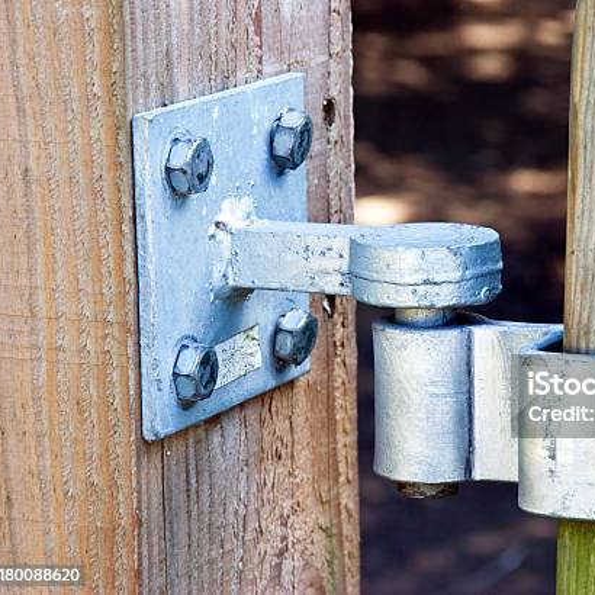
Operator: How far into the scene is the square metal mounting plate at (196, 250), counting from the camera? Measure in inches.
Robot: That's 30.0 inches.
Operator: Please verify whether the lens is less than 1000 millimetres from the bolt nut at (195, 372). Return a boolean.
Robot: True
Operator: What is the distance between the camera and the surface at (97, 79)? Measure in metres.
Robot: 0.722 metres or so.
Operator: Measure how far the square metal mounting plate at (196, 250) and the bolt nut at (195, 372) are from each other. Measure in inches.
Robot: Roughly 1.5 inches.
